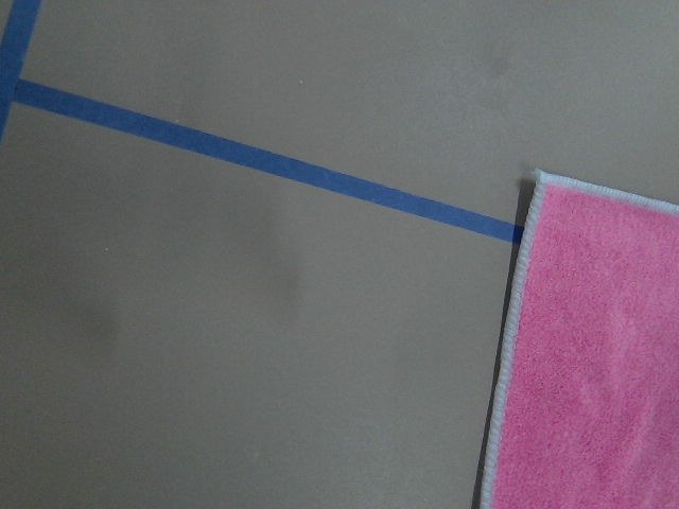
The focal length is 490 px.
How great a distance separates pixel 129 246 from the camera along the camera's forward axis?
8.79 inches

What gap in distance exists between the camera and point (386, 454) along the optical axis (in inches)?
10.08

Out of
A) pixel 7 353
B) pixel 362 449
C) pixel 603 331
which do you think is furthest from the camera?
pixel 603 331

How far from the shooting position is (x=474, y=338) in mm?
270

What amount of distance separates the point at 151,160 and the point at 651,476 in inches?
13.11

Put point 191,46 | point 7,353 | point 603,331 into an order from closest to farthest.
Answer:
point 7,353, point 191,46, point 603,331

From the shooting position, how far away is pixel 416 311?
26.1cm

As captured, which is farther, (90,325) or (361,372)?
(361,372)

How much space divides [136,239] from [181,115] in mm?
62

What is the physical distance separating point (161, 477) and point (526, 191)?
0.787 feet

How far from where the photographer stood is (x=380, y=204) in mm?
256

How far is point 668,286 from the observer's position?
301mm

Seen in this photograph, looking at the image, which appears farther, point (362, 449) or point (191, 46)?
point (362, 449)

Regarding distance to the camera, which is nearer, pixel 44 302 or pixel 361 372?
pixel 44 302

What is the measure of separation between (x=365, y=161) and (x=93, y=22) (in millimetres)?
140

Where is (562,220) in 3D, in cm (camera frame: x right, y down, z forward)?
(13.0, -2.1, 28.6)

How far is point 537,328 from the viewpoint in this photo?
27.9 centimetres

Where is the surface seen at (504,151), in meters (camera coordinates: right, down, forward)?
(0.093, -0.059, 0.276)

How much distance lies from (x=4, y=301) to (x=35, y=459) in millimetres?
70

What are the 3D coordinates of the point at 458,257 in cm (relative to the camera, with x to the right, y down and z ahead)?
(6.5, 0.0, 26.8)

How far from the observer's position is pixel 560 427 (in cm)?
28.1

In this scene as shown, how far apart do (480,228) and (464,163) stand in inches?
1.44

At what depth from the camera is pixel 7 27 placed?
21.0 centimetres
